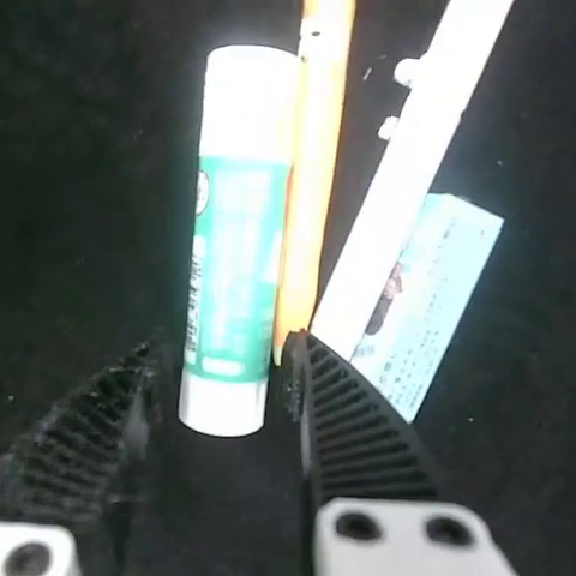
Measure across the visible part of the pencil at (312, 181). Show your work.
Real span ≈ 1.0 cm
Edges: (290, 179), (332, 183)
Span in pixels = √((332 - 290)² + (183 - 179)²) = 42 px
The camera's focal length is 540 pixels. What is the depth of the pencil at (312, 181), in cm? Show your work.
Distance = focal length · real span / span in pixels = 540 · 1.0 / 42 = 12.9 cm
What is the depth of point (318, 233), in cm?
12.7
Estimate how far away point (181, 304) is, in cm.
13.6
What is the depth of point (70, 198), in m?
0.129
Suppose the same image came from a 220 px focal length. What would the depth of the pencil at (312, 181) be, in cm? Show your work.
Distance = focal length · real span / span in pixels = 220 · 1.0 / 42 = 5.2 cm
